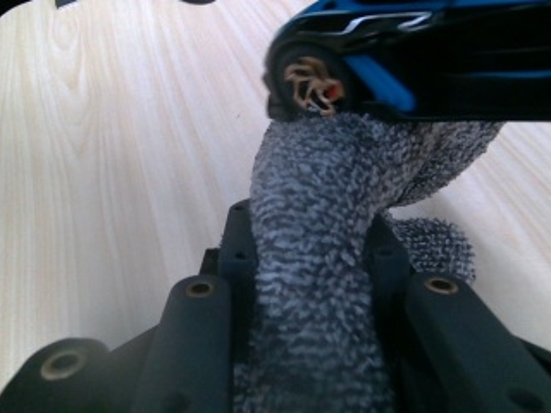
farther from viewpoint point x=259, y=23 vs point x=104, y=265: Point x=259, y=23
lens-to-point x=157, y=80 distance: 26.6 cm
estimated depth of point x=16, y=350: 17.4 cm
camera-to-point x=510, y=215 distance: 17.4 cm
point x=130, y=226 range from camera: 20.2 cm
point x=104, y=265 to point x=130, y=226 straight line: 2.5 cm
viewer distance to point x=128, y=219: 20.5 cm
